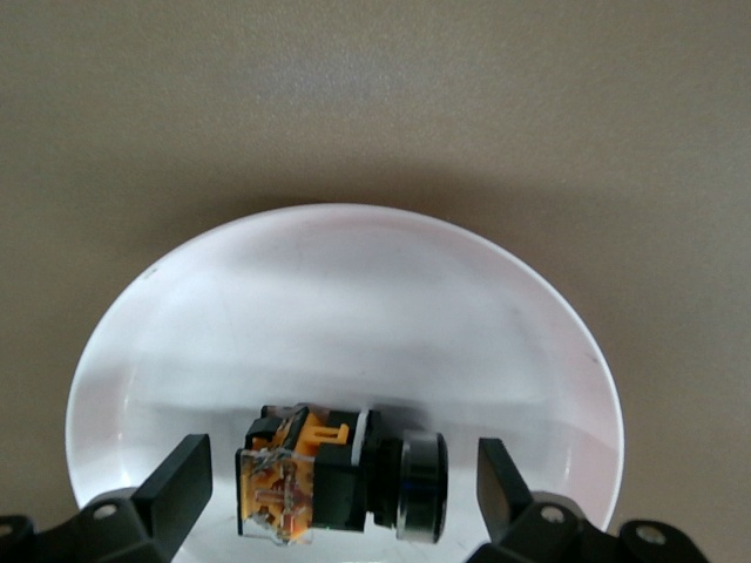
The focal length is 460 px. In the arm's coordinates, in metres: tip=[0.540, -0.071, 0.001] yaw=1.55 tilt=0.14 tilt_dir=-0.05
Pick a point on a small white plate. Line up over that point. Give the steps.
Small white plate: pixel (353, 307)
Where the gripper would land: (348, 448)
Gap right in the image ≈ 0.003 m
Gap up in the image ≈ 0.053 m
Image right, in the arm's axes = (cos(yaw), sin(yaw)) = (cos(1.55), sin(1.55)) = (0.021, 1.000)
Image up, in the arm's axes = (-sin(yaw), cos(yaw)) = (-1.000, 0.021)
Move = gap right × image right + gap up × image up = 0.003 × (0.021, 1.000) + 0.053 × (-1.000, 0.021) = (-0.053, 0.004) m
Target = tip + move = (0.540, -0.071) + (-0.053, 0.004) = (0.487, -0.067) m
Length of the move = √((-0.053)² + 0.004²) = 0.053 m
Lined up before the move (within 0.02 m)? 0.053 ≥ 0.02, so no
